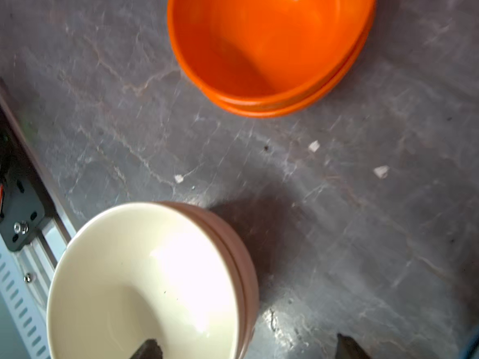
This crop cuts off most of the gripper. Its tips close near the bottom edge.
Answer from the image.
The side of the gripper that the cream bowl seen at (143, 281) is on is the left.
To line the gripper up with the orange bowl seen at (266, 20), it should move 1.4 cm to the right and 10.6 cm up.
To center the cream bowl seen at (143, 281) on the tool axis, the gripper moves 7.1 cm to the left and 4.7 cm down.
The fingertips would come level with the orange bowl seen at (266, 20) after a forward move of 15.7 cm.
